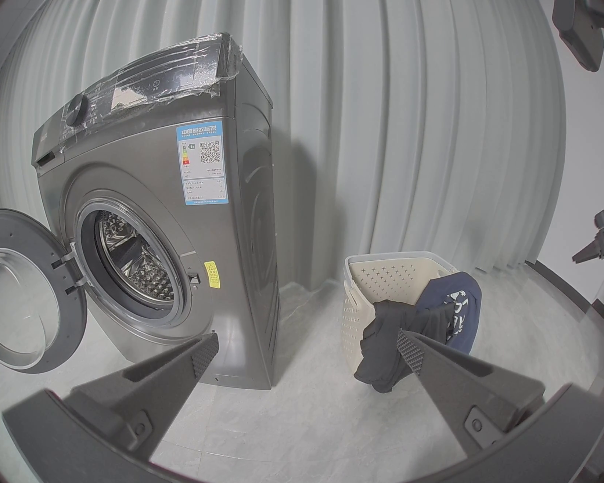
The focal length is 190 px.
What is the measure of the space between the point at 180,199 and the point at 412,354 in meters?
0.310

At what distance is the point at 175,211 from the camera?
25.4cm

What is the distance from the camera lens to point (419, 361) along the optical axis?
0.245ft

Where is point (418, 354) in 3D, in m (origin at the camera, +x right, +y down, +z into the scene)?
(0.058, 0.057, 0.077)

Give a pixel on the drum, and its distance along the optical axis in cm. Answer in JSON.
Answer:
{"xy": [132, 259], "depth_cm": 54.3}

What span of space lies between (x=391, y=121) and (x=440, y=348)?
35.55 inches

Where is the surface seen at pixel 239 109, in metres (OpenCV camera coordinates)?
(-0.090, -0.189, 0.231)

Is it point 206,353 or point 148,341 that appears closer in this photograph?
point 206,353

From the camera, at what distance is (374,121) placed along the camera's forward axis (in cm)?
63.7

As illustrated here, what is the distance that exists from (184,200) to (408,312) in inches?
19.32

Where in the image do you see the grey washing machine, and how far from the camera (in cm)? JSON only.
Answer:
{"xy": [172, 215], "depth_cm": 25.9}

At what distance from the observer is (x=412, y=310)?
390 mm

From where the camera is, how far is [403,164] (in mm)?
728

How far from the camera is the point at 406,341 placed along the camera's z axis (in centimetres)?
9.1

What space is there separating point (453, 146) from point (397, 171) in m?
0.327

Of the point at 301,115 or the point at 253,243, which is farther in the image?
the point at 301,115

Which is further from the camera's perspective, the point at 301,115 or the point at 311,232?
the point at 311,232

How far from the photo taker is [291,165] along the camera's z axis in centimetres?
77.8

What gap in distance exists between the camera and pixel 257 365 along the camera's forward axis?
42.8cm
